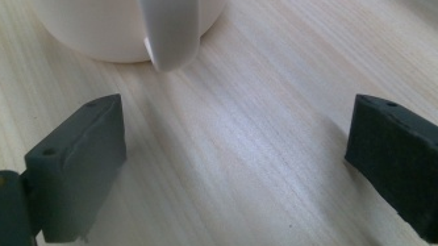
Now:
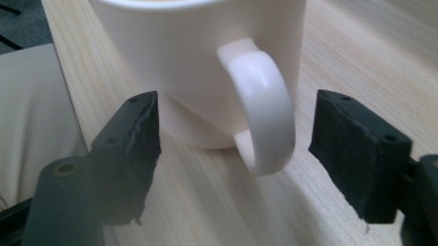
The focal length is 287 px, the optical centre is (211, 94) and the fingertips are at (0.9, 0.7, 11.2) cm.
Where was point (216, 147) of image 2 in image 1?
[127, 61]
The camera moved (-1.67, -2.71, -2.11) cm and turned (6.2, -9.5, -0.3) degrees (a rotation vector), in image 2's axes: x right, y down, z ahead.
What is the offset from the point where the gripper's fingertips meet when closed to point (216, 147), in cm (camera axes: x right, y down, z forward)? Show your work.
Same point in image 1: (127, 61)
Lens distortion: small
Without the rotation = (127, 61) rotated by (-6.2, 9.5, 0.3) degrees = (177, 93)
Parallax in y = 93 − 147 = -54 px
Pixels from centre = 93 − 94 = -1 px
Depth = (focal length × move down − pixels from centre × move ahead) / parallax = (287 × (-2.71) − (-1) × (-2.11)) / (-54) = (-777.77 − 2.11) / (-54) = -779.88 / (-54) = 14.4 cm
Right of the camera = (x − centre x) × depth / focal length = (216 − 211) × 14.4 / 287 = 0.3 cm
Down from the camera = (y − centre y) × depth / focal length = (147 − 94) × 14.4 / 287 = 2.7 cm
From the fingertips = (right, down, depth) − fingertips = (0.3, 2.7, 14.4) − (0.9, 0.7, 11.2) = (-0.6, 2.0, 3.2) cm
If I closed now, would that point be between the fingertips? no
